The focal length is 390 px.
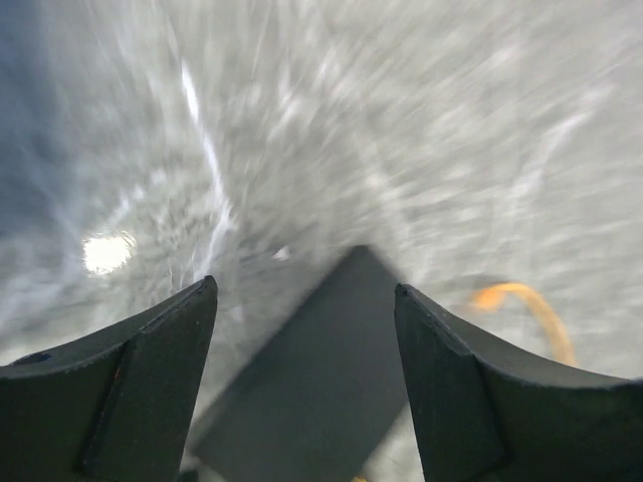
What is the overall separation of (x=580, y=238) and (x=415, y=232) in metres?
0.186

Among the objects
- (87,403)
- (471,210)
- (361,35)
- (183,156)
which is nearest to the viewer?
(87,403)

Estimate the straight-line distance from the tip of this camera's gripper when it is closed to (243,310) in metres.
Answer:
0.106

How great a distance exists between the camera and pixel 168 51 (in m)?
0.232

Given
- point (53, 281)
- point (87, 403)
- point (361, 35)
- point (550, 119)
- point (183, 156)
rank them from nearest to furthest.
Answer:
point (87, 403), point (53, 281), point (183, 156), point (361, 35), point (550, 119)

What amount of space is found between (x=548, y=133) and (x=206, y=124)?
299mm

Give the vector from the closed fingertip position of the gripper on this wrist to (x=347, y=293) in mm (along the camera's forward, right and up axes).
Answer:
(93, 23, -13)

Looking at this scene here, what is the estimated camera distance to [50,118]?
209mm

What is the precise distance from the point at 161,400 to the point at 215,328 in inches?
5.48

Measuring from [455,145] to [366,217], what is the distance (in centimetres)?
10.1

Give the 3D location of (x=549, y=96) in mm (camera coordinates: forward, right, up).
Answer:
(355, 209, 134)

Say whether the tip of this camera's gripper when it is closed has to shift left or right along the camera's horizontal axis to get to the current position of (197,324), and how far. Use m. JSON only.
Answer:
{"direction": "left", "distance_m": 0.034}

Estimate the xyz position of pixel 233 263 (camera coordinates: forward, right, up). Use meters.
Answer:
(0.242, -0.053, -0.012)

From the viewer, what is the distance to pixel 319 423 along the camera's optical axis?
23.3cm

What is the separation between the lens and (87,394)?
2.71 inches

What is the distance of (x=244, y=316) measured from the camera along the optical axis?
244mm

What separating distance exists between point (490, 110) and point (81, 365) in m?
0.344

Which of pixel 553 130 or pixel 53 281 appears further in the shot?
pixel 553 130

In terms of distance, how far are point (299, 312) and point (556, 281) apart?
0.248m

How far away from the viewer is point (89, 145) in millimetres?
215

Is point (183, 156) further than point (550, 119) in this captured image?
No

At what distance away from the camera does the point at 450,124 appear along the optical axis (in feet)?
1.019

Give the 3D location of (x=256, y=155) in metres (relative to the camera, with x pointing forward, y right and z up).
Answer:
(0.250, -0.040, 0.056)

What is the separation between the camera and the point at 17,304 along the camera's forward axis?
20.0 centimetres

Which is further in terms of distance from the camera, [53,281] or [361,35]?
[361,35]

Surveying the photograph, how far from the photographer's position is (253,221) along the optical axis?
0.248m

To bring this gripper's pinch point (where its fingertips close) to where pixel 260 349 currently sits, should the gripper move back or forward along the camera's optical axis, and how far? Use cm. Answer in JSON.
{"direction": "forward", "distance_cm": 8.6}
